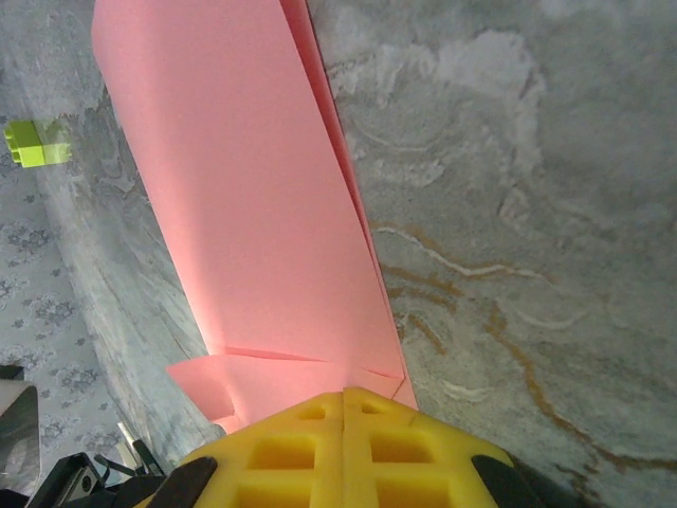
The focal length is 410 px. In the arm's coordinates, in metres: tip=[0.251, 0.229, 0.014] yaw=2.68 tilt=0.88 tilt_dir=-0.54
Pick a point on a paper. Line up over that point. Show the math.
Paper: pixel (229, 119)
Going straight down, the gripper lands at: (353, 405)
Gap right in the image: about -0.043 m
Gap up in the image: about 0.061 m
Image right, in the arm's axes = (cos(yaw), sin(yaw)) = (cos(2.68), sin(2.68)) = (-0.895, 0.445)
Image up, in the arm's axes = (-sin(yaw), cos(yaw)) = (-0.445, -0.895)
Move = gap right * image right + gap up * image up = -0.043 * (-0.895, 0.445) + 0.061 * (-0.445, -0.895) = (0.011, -0.074) m
Goal = tip + move = (0.251, 0.229) + (0.011, -0.074) = (0.262, 0.155) m
Distance to move = sqrt(0.011^2 + (-0.074)^2) = 0.075 m
Lined up already (within 0.02 m)? 0.075 >= 0.02, so no
